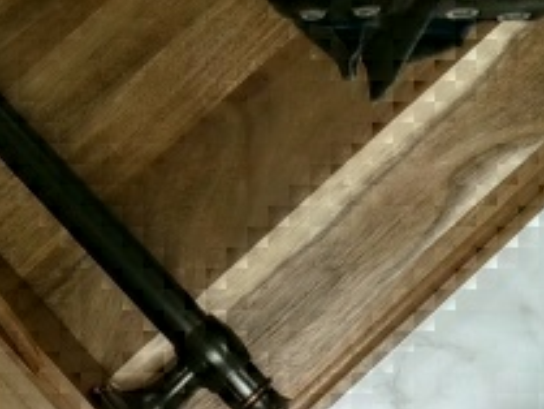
Does the spot at pixel (232,298) fall at a range of less than 30cm from the camera? True or false? -> false
The spot at pixel (40,274) — depth in cm? -> around 43.0cm
camera to the spot at pixel (6,9) distance pls
Use cm. -> around 45.6cm
The spot at pixel (490,280) is how far from the camera in cm? -> around 45.6cm
From where this photo was taken, how far away is the spot at pixel (42,238) in cm? -> around 43.3cm
